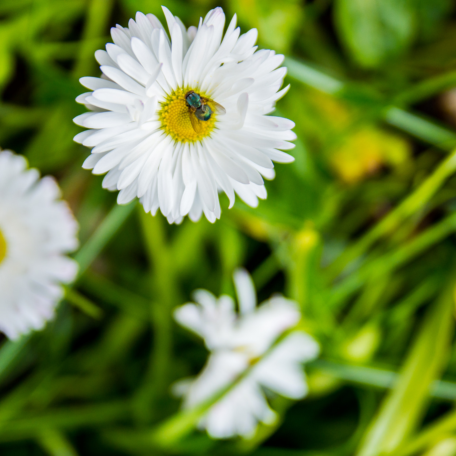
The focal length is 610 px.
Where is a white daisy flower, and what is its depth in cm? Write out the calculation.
Position in the image: (166, 122)
Edges: (80, 95), (293, 138)
Size in the image = √((293 - 80)² + (138 - 95)²) = 217 px
Real size ≈ 2.3 cm
Distance from the camera = focal length × real size / size in the image = 610 × 2.3 / 217 = 6.5 cm
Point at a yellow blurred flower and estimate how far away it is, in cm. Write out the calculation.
Position in the image: (367, 154)
Edges: (332, 165), (406, 141)
Size in the image = √((406 - 332)² + (165 - 141)²) = 78 px
Real size ≈ 1.4 cm
Distance from the camera = focal length × real size / size in the image = 610 × 1.4 / 78 = 10.9 cm
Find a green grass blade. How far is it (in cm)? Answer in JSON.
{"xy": [434, 178], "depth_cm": 9.7}
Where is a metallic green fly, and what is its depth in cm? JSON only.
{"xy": [201, 109], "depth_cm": 6.8}
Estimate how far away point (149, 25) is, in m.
0.063
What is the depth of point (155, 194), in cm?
6.7
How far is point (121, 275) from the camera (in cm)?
10.8
